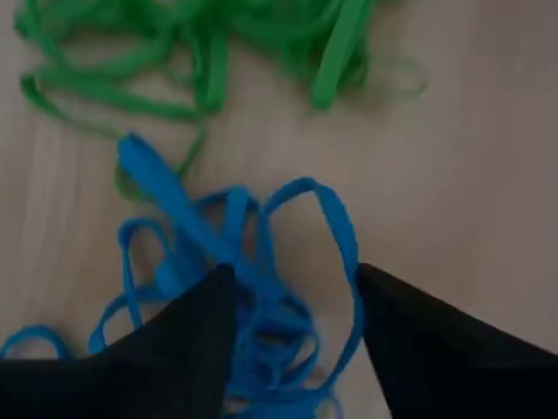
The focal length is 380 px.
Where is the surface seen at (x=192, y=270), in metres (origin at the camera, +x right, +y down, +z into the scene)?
(-0.029, 0.021, 0.126)

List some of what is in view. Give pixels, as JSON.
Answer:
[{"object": "blue rubber bands", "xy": [241, 292]}, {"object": "green rubber bands", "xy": [206, 48]}]

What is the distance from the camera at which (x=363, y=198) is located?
0.144 metres

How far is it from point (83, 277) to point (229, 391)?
6.8cm

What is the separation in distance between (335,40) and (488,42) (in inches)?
2.59

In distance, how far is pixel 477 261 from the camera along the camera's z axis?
148 mm

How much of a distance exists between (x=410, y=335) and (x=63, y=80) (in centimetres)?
13.7

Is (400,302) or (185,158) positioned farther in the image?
(185,158)

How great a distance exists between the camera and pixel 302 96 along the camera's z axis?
0.141 meters

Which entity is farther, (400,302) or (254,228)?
(254,228)

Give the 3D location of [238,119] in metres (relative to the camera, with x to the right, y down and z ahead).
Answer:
(-0.015, -0.033, 0.140)

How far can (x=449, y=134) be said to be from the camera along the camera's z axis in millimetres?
146

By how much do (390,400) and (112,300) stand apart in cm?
10.2

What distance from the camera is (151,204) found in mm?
137

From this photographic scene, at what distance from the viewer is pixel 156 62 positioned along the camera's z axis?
13.3cm

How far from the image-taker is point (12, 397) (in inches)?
1.36

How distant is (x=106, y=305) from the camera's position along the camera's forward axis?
0.138 meters
